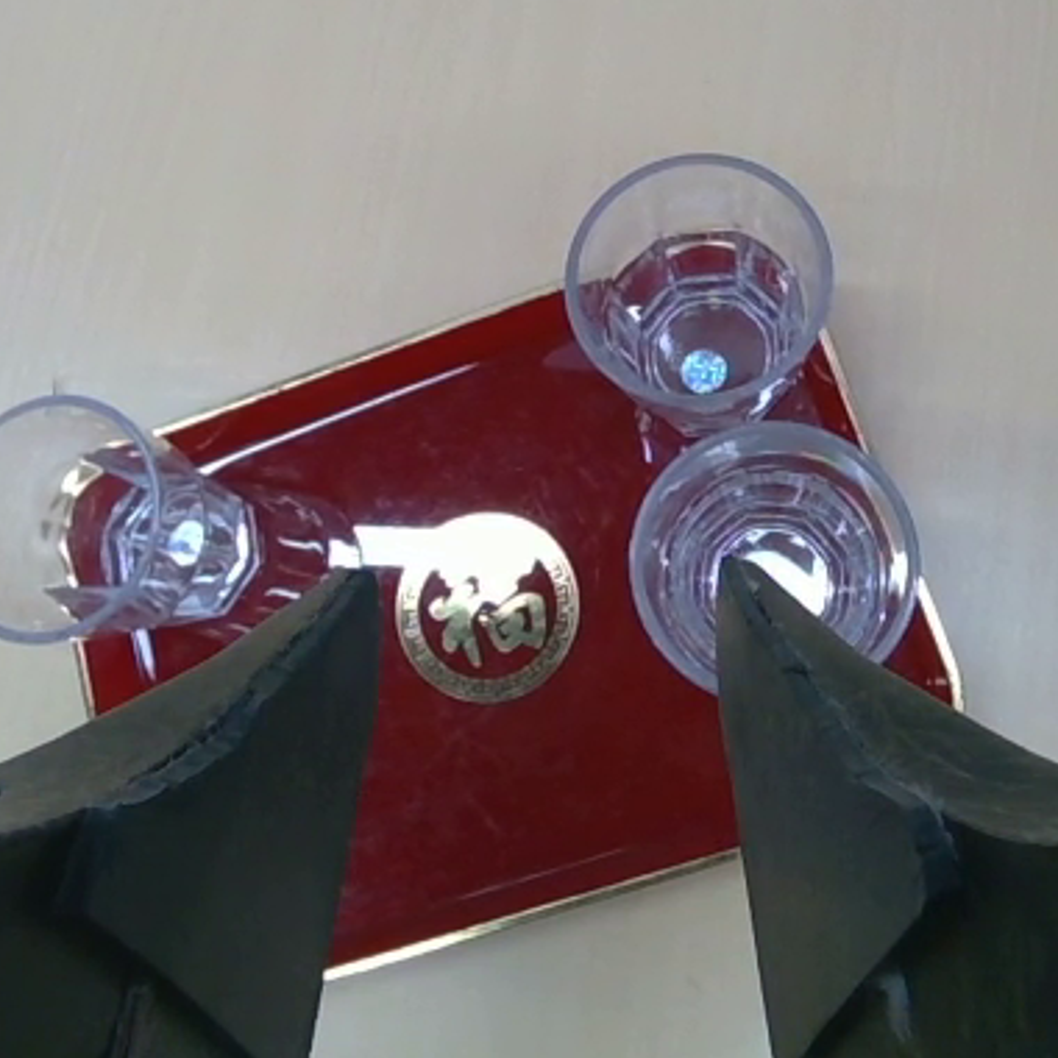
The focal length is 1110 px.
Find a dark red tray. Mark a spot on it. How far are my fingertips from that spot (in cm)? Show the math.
Where the fingertips would meet: pixel (545, 590), depth ≈ 14.9 cm
Dark red tray: pixel (538, 780), depth ≈ 31.3 cm
Ahead = object depth - fingertip depth = 31.3 - 14.9 = 16.4 cm
Right of the fingertips ≈ -0.8 cm
Down from the fingertips ≈ 7.6 cm
Straight-line distance = √(ahead² + right² + down²) = √(16.4² + (-0.8)² + 7.6²) = 18.1 cm
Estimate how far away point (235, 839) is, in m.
0.086
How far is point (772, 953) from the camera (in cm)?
10.4
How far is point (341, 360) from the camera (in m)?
0.349
